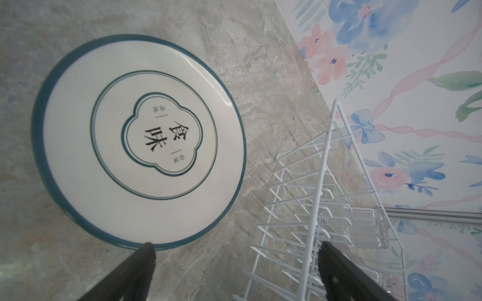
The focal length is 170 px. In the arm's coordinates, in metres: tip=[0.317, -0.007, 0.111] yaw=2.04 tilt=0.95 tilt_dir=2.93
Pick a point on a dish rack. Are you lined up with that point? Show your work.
Dish rack: at (315, 213)
Spot straight below the gripper: (179, 231)
Gap right in the image ~ 0.076 m
Gap up in the image ~ 0.015 m
Image right, in the arm's axes = (cos(yaw), sin(yaw)) = (cos(2.04), sin(2.04)) = (-0.452, 0.892)
Image up, in the arm's axes = (-sin(yaw), cos(yaw)) = (-0.892, -0.452)
Move = gap right * image right + gap up * image up = 0.076 * (-0.452, 0.892) + 0.015 * (-0.892, -0.452) = (-0.048, 0.061) m
Target = tip + move = (0.317, -0.007) + (-0.048, 0.061) = (0.269, 0.054) m
Length of the move = sqrt((-0.048)**2 + 0.061**2) = 0.078 m
Lined up (within 0.02 m)? 0.078 >= 0.02, so no
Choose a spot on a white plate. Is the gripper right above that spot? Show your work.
White plate: at (139, 140)
Spot straight below the gripper: (179, 231)
Gap right in the image ~ -0.036 m
Gap up in the image ~ 0.075 m
Image right, in the arm's axes = (cos(yaw), sin(yaw)) = (cos(2.04), sin(2.04)) = (-0.452, 0.892)
Image up, in the arm's axes = (-sin(yaw), cos(yaw)) = (-0.892, -0.452)
Move = gap right * image right + gap up * image up = -0.036 * (-0.452, 0.892) + 0.075 * (-0.892, -0.452) = (-0.051, -0.066) m
Target = tip + move = (0.317, -0.007) + (-0.051, -0.066) = (0.266, -0.073) m
Length of the move = sqrt((-0.051)**2 + (-0.066)**2) = 0.083 m
Lined up (within 0.02 m)? 0.083 >= 0.02, so no
